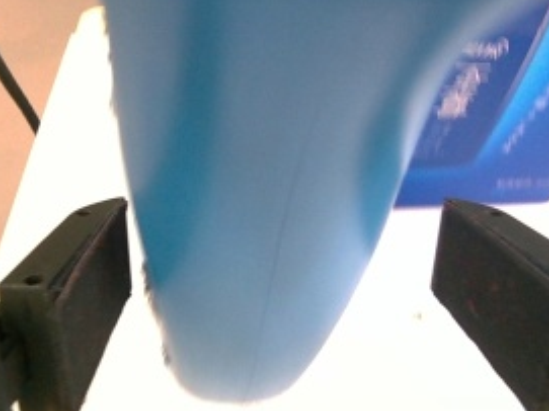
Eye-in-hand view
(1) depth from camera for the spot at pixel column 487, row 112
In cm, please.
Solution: About 24.7 centimetres.
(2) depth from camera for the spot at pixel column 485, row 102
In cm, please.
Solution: About 24.1 centimetres.
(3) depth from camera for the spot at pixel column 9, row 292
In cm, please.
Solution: About 6.2 centimetres.
